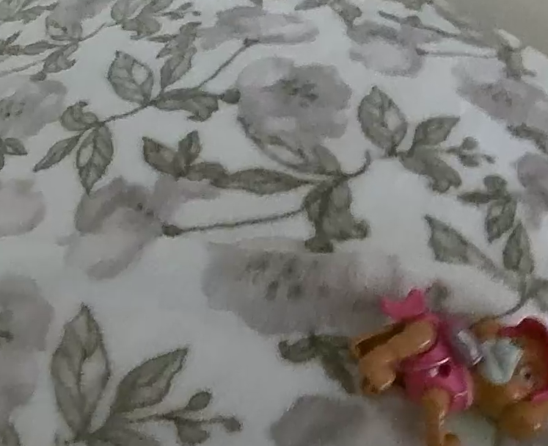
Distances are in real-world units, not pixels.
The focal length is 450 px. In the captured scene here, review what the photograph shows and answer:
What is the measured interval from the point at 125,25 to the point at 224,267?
21.7 cm

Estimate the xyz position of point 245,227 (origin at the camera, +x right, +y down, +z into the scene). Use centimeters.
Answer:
(-1.2, 0.2, 19.1)

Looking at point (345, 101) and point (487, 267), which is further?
point (345, 101)

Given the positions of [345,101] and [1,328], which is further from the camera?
[345,101]

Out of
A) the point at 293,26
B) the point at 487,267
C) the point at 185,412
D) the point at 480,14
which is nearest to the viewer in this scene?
the point at 185,412

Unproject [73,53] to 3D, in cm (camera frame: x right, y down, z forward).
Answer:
(-13.6, -11.9, 26.8)

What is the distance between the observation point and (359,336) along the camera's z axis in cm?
16.6

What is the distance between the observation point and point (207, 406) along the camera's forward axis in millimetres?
149

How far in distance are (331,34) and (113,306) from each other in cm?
21.4

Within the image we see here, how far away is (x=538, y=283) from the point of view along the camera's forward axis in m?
0.17

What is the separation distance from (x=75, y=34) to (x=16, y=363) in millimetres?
231

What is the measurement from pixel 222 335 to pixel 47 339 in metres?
0.07

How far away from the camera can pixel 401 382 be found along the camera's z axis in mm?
153

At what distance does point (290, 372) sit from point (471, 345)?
0.07 meters

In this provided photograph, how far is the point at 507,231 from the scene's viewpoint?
0.20 metres

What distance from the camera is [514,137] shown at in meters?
0.24

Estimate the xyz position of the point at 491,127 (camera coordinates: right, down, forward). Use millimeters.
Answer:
(122, -61, 238)

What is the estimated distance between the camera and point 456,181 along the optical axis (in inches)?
8.32

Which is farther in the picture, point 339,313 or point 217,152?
point 217,152

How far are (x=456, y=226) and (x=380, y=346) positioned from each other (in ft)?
0.28

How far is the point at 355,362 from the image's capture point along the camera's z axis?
6.26 inches

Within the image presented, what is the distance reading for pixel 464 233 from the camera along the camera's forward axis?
194mm

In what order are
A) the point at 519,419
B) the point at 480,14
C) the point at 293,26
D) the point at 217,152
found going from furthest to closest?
the point at 480,14, the point at 293,26, the point at 217,152, the point at 519,419
